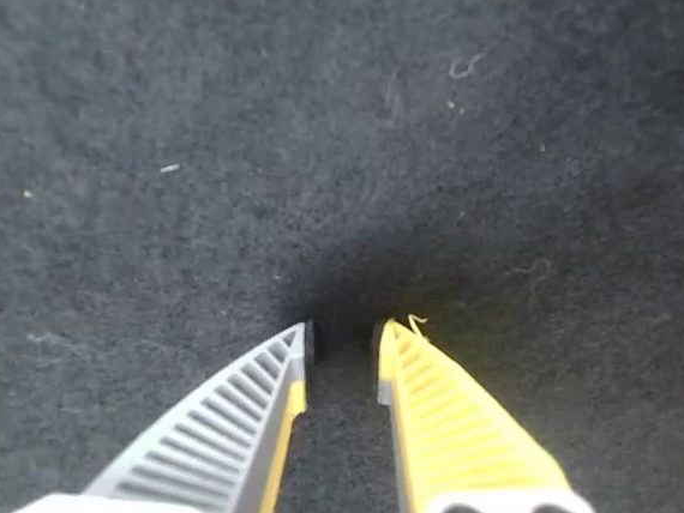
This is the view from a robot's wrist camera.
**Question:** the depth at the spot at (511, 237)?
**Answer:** About 11.0 centimeters

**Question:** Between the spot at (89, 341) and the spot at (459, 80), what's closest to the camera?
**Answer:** The spot at (459, 80)

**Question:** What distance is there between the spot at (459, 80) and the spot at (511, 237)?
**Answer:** About 3.3 centimeters

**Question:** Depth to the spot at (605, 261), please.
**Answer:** About 11.2 centimeters

